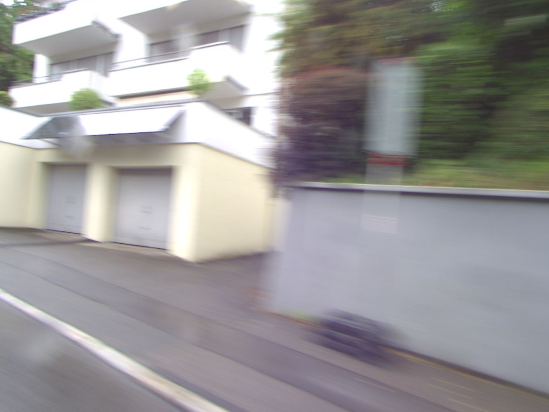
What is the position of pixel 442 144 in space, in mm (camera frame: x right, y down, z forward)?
(2138, -753, 4917)

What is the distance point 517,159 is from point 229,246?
7.08 metres

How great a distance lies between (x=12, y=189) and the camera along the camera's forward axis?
10930 mm

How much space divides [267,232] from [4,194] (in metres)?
7.83

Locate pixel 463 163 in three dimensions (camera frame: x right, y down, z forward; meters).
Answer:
(2.40, -0.51, 4.90)

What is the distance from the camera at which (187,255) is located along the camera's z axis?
8.69 metres

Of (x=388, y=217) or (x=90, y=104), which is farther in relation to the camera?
(x=90, y=104)

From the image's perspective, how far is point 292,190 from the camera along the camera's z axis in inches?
207

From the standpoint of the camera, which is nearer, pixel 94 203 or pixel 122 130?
pixel 122 130

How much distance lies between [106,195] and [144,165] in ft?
5.16

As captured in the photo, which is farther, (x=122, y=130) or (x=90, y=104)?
(x=90, y=104)

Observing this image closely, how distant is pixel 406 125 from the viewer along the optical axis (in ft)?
13.4

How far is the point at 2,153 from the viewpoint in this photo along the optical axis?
35.0 ft

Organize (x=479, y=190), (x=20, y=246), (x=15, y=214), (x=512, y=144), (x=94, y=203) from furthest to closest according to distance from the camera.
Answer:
1. (x=15, y=214)
2. (x=94, y=203)
3. (x=20, y=246)
4. (x=512, y=144)
5. (x=479, y=190)

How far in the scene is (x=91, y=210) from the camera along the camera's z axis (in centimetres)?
1022

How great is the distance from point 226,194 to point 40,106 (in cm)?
1088

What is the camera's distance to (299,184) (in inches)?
203

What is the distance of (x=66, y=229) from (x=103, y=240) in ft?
6.58

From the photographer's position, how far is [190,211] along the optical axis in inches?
344

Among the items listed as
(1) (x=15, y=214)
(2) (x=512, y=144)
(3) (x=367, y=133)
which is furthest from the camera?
(1) (x=15, y=214)

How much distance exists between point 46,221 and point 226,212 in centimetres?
614

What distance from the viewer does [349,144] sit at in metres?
5.90

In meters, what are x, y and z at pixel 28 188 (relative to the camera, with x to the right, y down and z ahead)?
(-7.58, -0.51, 11.38)
